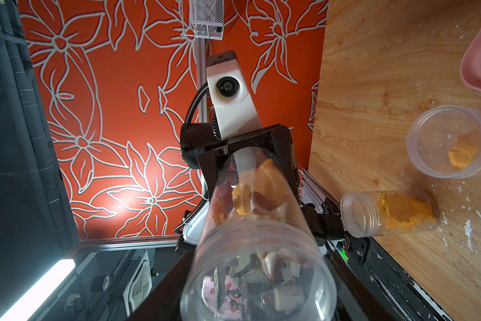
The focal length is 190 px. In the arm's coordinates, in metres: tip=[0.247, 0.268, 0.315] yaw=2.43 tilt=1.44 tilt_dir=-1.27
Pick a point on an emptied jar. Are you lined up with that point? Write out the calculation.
Emptied jar: pixel (376, 213)
Going straight down, the gripper lands: right of the picture
Offset right in the picture ≈ -0.150 m
Offset up in the picture ≈ -0.012 m
Picture right, in the arm's axes = (cos(yaw), sin(yaw)) = (cos(2.43), sin(2.43)) = (-0.757, 0.653)
Picture up, in the arm's axes = (-sin(yaw), cos(yaw)) = (-0.653, -0.757)
Move = offset right × picture right + offset up × picture up = -0.150 × (-0.757, 0.653) + (-0.012) × (-0.653, -0.757) = (0.121, -0.089) m
Goal = tip + move = (0.247, 0.268) + (0.121, -0.089) = (0.368, 0.179) m
Distance to move = √(0.121² + (-0.089)²) = 0.150 m
Lined up (within 0.02 m)? 0.150 ≥ 0.02, so no
